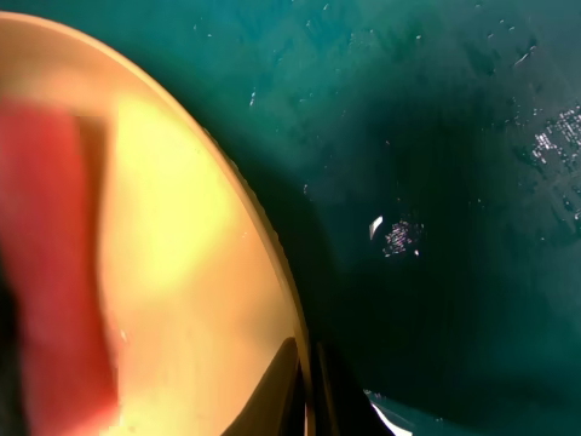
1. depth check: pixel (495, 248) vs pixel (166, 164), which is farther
pixel (166, 164)
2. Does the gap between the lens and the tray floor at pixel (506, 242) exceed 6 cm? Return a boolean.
true
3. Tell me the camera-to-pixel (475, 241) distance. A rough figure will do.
~8 cm
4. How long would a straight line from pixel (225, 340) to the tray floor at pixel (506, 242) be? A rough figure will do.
~7 cm
